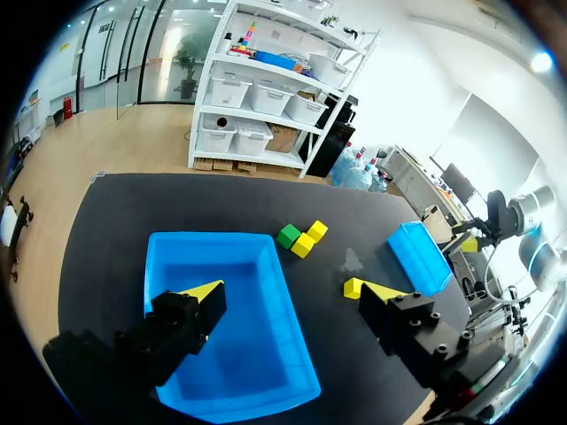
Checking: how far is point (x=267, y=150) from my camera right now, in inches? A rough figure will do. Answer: about 68 in
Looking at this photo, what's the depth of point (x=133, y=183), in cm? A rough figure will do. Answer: about 28 cm
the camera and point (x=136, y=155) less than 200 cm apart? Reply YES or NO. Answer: YES
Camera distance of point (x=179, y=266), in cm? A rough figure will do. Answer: about 24 cm
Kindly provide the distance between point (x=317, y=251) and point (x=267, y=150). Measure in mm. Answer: about 1540 mm
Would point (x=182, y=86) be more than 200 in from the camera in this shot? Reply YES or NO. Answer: NO
